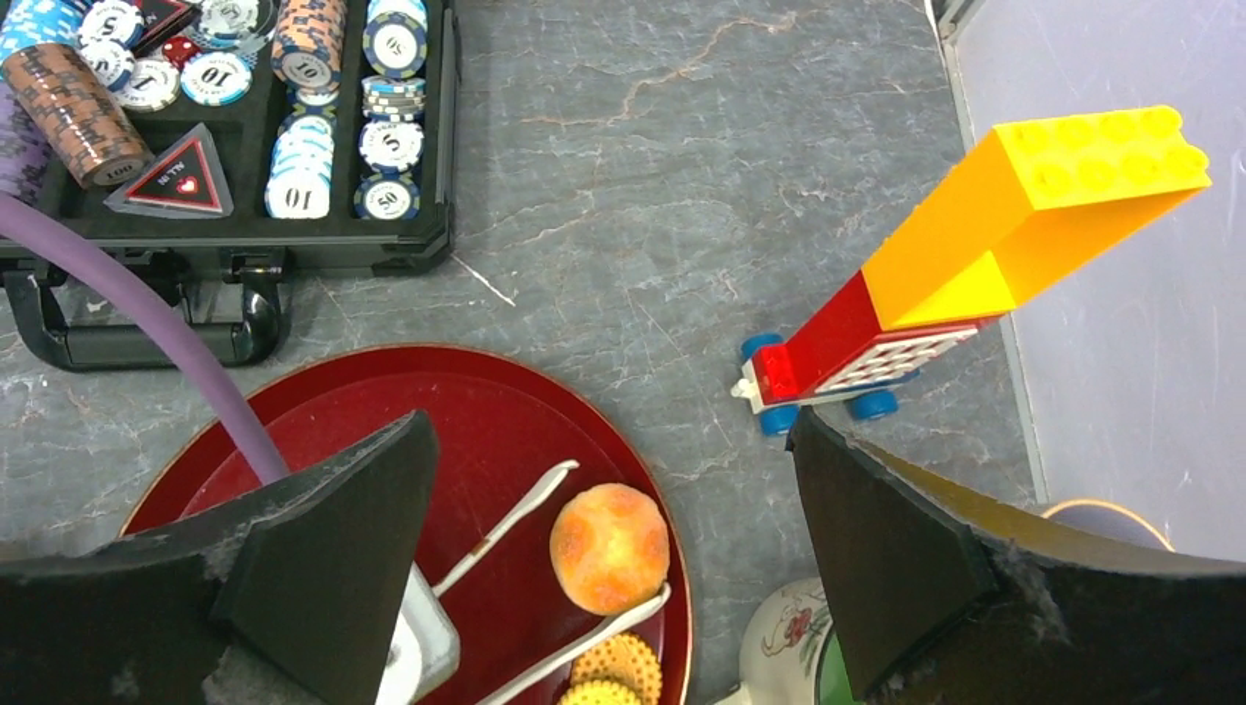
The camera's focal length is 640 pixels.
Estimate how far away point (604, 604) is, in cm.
32.4
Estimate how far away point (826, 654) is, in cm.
26.0
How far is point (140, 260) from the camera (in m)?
0.35
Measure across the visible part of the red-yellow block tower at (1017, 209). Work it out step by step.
Real span ≈ 24.2 cm
Edge pixels: (732, 393), (1172, 110)
Span in the image = √((1172 − 732)² + (393 − 110)²) = 523 px
